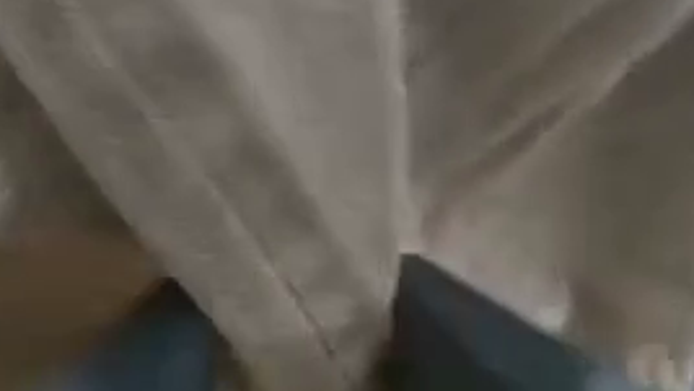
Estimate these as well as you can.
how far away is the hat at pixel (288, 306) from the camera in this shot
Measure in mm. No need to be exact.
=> 88 mm
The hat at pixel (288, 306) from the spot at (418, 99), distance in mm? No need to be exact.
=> 30 mm
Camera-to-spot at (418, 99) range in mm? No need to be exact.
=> 101 mm
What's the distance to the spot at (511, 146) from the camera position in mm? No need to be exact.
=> 112 mm
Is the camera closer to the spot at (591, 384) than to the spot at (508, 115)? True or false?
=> true
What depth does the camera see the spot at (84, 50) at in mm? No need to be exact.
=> 72 mm
